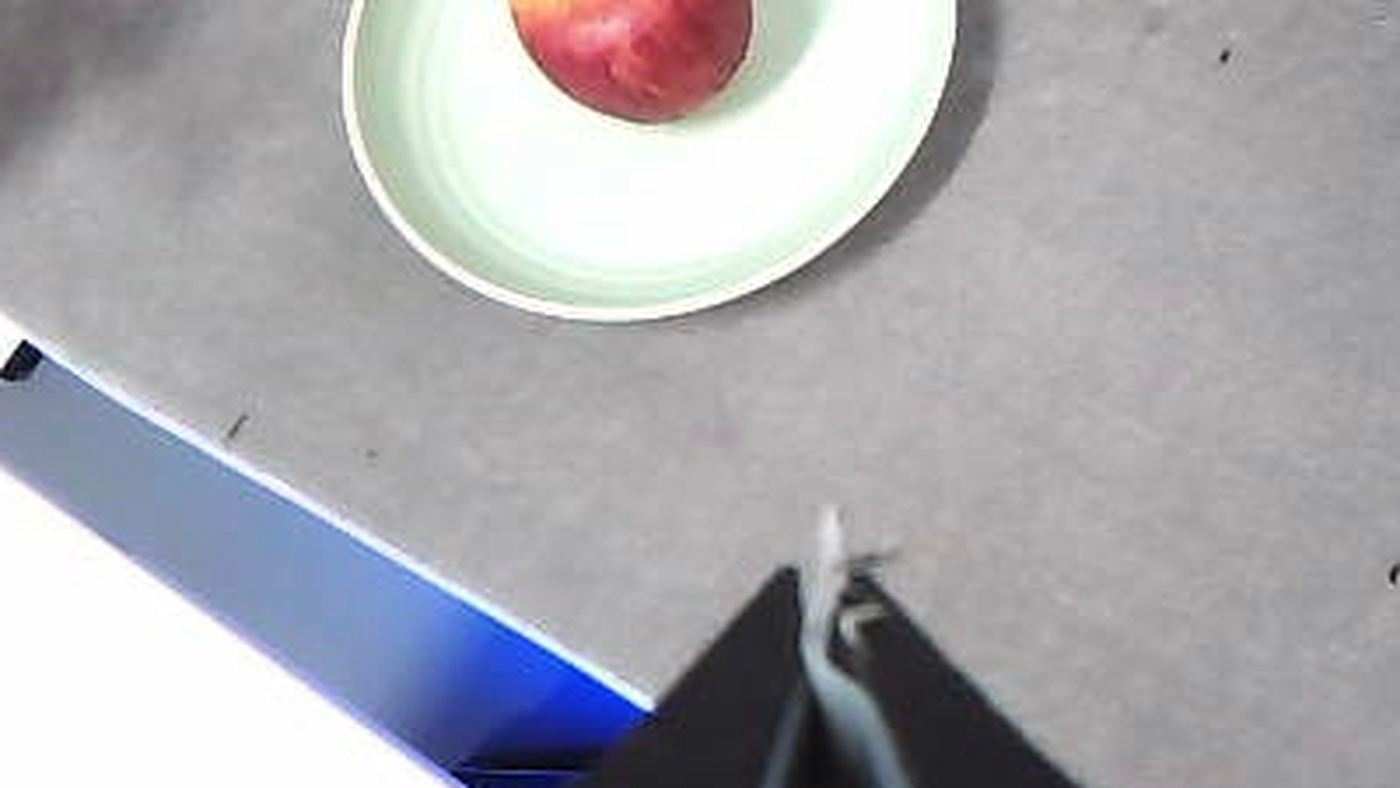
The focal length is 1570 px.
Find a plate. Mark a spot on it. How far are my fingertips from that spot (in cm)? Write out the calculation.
Where the fingertips would meet: pixel (824, 607), depth: about 13.4 cm
Plate: pixel (799, 82), depth: about 51.1 cm
Ahead = object depth - fingertip depth = 51.1 - 13.4 = 37.7 cm
Right of the fingertips: about -0.8 cm
Down from the fingertips: about -9.8 cm
Straight-line distance = sqrt(ahead^2 + right^2 + down^2) = sqrt(37.7^2 + (-0.8)^2 + (-9.8)^2) = 39.0 cm
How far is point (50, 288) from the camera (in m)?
0.53
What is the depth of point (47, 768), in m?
0.46
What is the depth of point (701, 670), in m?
0.11
